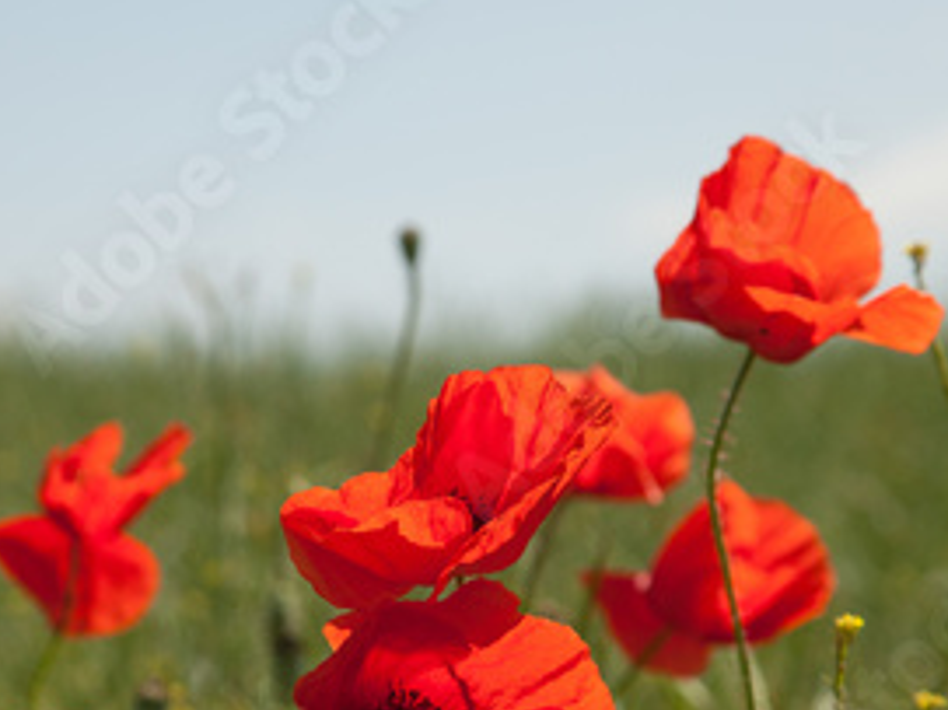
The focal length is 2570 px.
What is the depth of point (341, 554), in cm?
39.2
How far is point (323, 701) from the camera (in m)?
0.384
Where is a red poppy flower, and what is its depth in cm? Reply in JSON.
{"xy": [449, 491], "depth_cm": 40.8}
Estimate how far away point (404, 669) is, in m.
0.390
